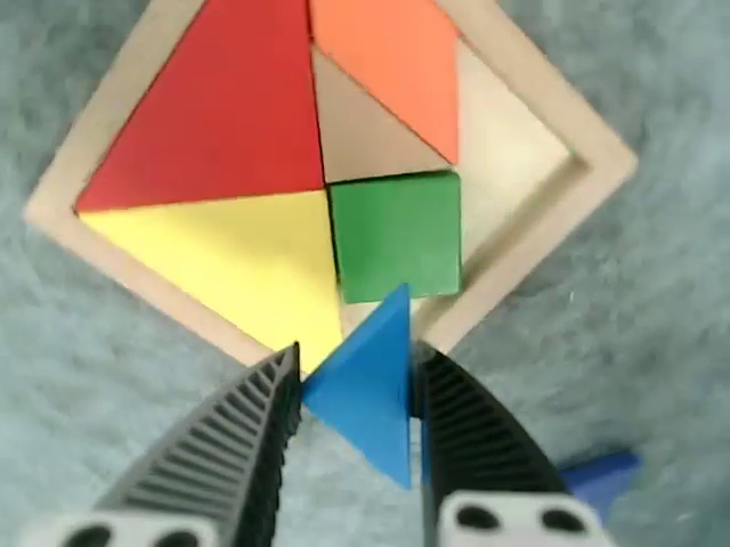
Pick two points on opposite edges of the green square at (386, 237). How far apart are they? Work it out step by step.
Real size ≈ 3.4 cm
Endpoints: (333, 242), (461, 231)
Apparent size = √((461 - 333)² + (242 - 231)²) = 128 px
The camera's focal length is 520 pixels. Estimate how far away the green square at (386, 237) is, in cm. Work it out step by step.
Distance = focal length · real size / apparent size = 520 · 3.4 / 128 = 13.8 cm
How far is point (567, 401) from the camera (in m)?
0.18
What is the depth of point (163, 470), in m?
0.08
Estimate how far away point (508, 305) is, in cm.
15.6
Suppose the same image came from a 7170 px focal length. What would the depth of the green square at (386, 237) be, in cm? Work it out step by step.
Distance = focal length · real size / apparent size = 7170 · 3.4 / 128 = 190.5 cm
